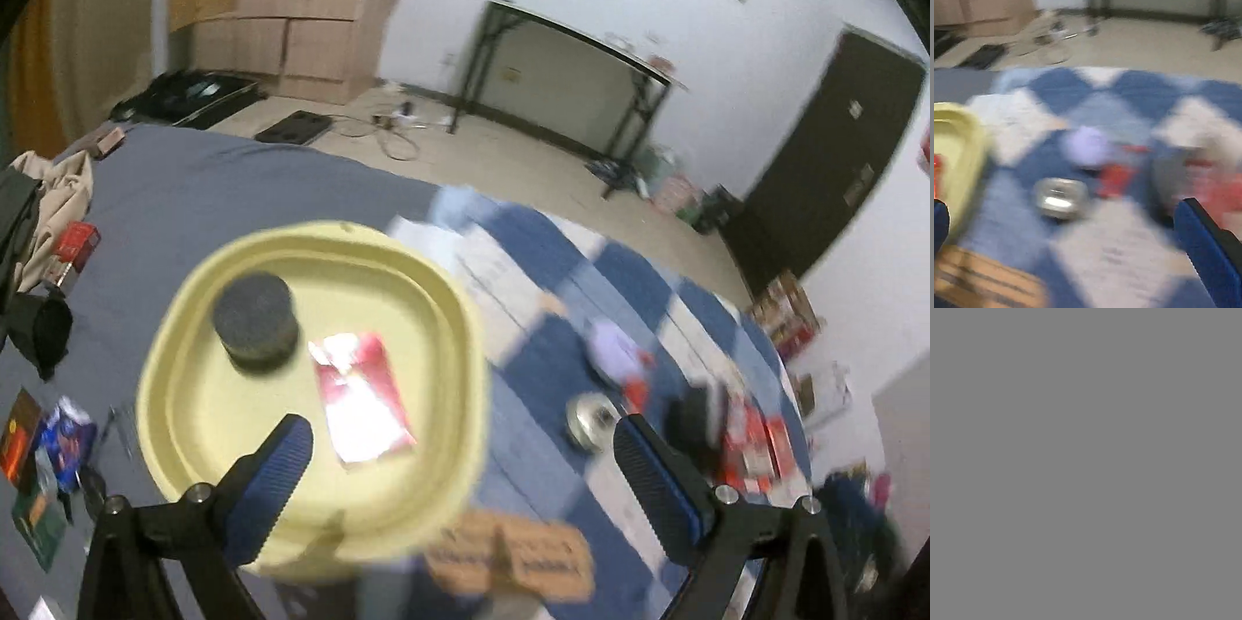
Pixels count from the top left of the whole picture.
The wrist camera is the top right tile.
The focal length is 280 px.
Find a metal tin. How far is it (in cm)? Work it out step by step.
Position in the image: (1060, 195)
Edges: (1058, 220), (1063, 178)
Span in pixels = √((1063 - 1058)² + (220 - 178)²) = 42 px
Physical span ≈ 4.9 cm
Distance = focal length × physical span / span in pixels = 280 × 4.9 / 42 = 32.7 cm
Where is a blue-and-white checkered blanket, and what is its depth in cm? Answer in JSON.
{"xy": [1146, 244], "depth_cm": 26.7}
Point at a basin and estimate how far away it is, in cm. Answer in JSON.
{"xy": [963, 129], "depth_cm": 42.2}
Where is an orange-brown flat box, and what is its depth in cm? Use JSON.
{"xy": [989, 286], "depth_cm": 25.9}
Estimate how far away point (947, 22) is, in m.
2.04
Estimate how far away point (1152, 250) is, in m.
0.26
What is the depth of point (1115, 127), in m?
0.40
